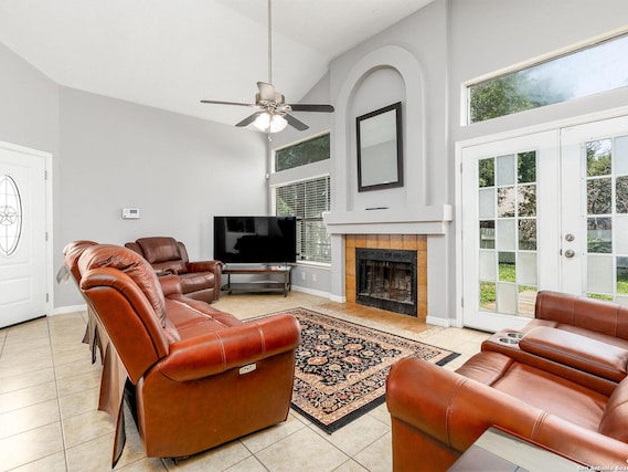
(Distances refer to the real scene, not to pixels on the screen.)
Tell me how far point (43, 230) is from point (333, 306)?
13.2 feet

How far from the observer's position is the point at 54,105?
438cm

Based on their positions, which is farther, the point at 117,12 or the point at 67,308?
the point at 67,308

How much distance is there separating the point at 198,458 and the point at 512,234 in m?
3.30

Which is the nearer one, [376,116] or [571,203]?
[571,203]

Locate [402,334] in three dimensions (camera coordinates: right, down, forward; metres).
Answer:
(0.94, 1.04, 3.37)

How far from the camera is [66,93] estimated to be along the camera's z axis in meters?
4.48

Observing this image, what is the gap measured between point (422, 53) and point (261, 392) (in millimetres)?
3994

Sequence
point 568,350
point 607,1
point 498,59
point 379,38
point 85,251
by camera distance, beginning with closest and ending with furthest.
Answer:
1. point 568,350
2. point 85,251
3. point 607,1
4. point 498,59
5. point 379,38

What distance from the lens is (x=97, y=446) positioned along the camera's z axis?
1.72m

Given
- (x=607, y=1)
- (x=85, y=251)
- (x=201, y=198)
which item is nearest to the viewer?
(x=85, y=251)

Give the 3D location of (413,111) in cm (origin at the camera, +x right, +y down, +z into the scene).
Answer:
(121, -151, 385)

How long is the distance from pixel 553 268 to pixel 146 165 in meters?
5.60

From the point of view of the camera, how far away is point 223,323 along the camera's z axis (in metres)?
2.29

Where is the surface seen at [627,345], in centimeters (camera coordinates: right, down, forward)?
(171, 60, 171)

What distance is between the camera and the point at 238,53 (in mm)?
4621

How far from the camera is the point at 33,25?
3.65 meters

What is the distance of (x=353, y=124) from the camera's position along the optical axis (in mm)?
4739

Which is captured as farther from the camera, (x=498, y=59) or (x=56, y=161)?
(x=56, y=161)

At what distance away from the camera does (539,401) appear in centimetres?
124

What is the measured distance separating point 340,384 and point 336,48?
4.52m

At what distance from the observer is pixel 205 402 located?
1.55m

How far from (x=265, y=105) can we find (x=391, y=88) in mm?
2135
